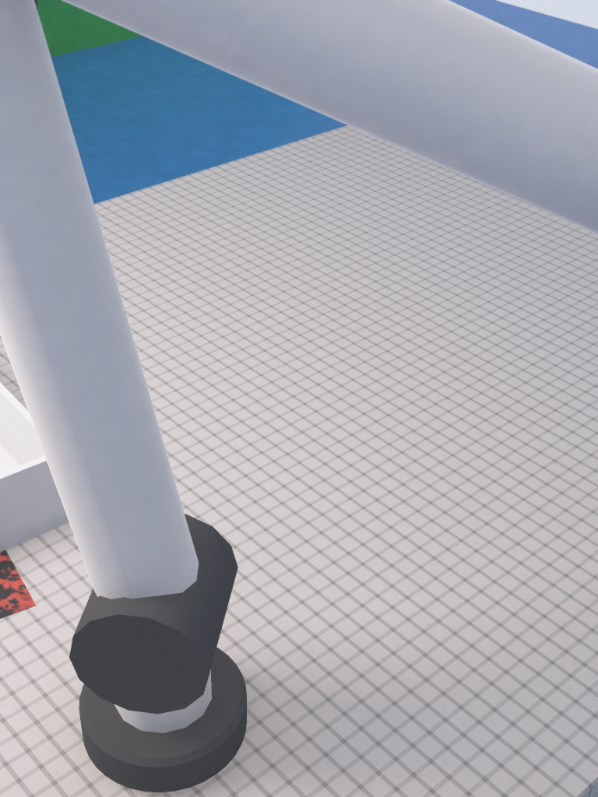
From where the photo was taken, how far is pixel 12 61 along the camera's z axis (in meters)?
0.502

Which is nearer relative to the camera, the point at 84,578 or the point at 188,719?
the point at 188,719

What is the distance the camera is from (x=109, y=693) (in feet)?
2.302

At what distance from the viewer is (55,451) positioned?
0.616 m

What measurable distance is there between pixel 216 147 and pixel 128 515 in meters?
3.328

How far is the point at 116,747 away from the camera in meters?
0.730

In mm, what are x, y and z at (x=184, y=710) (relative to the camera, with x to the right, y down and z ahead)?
(-77, 209, 734)

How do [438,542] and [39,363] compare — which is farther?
[438,542]

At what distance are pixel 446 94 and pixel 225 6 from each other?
4.06 inches

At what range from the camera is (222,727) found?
746 mm

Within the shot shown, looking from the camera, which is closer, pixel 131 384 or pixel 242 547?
pixel 131 384

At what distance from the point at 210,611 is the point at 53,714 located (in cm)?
18.4

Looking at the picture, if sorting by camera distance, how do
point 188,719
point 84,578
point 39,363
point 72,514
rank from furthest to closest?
1. point 84,578
2. point 188,719
3. point 72,514
4. point 39,363

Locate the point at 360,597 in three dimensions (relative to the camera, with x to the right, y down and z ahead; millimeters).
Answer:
(51, 163, 900)

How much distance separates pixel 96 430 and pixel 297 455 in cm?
46.5

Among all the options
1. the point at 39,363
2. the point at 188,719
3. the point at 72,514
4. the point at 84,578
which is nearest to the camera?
the point at 39,363

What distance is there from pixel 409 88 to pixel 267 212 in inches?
40.52

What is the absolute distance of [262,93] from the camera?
4295 mm

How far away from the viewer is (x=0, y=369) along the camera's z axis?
45.83 inches

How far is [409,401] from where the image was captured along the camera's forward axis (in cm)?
113.5

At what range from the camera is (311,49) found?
1.558ft

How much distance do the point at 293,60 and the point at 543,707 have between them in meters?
0.534

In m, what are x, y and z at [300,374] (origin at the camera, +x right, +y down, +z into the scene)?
(0.001, -0.025, 1.170)
